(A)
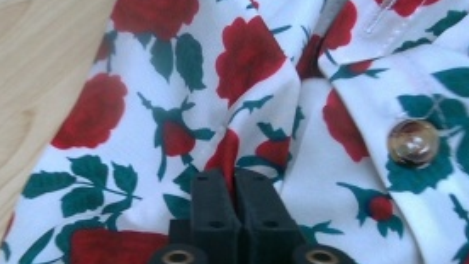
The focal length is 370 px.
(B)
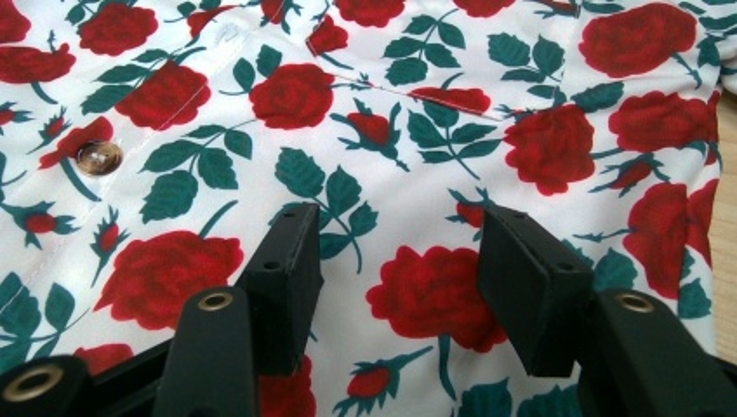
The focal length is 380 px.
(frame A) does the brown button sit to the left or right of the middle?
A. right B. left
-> A
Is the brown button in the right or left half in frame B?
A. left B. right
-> A
